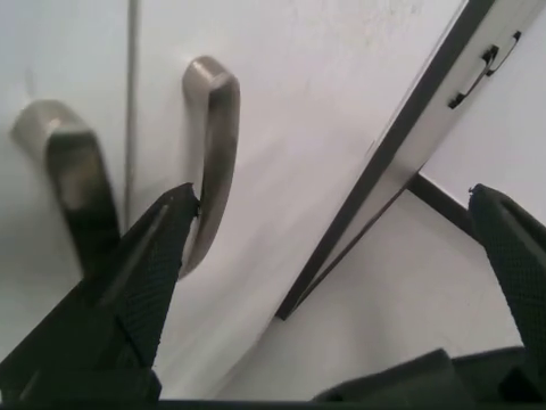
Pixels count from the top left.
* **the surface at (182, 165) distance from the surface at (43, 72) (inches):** 2.6
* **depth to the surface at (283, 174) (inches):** 9.6
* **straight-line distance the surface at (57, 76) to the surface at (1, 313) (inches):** 2.9
